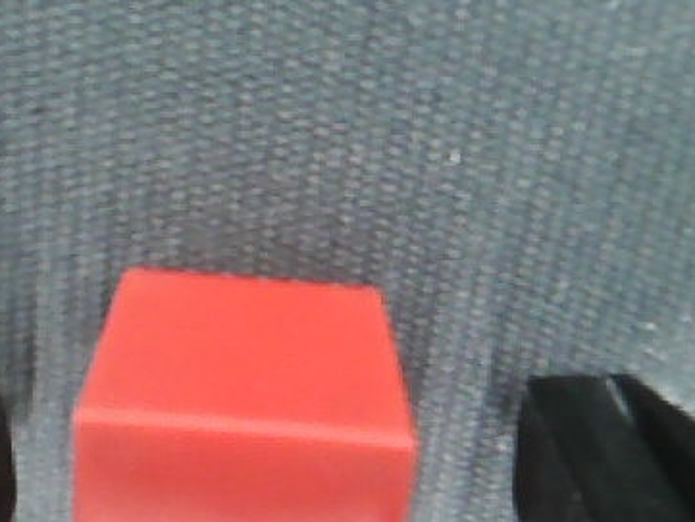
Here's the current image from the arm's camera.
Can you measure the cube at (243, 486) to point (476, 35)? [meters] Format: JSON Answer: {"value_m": 0.058}
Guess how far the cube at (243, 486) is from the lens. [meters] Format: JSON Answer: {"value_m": 0.099}
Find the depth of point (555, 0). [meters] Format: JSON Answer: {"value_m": 0.112}
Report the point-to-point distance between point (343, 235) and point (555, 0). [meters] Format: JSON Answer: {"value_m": 0.038}
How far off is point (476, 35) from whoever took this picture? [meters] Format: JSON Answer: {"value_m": 0.113}
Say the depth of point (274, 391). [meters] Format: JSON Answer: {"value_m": 0.102}
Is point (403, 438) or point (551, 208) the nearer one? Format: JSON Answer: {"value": "point (403, 438)"}
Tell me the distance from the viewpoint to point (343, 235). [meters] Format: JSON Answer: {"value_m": 0.122}
